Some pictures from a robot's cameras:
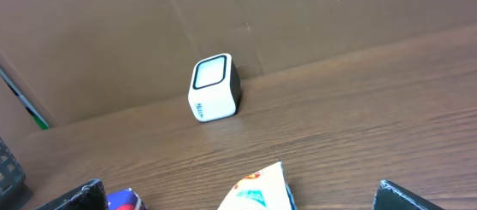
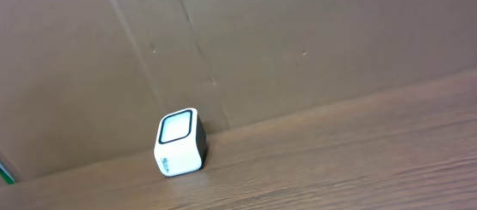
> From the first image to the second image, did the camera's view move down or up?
up
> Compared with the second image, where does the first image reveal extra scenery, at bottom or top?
bottom
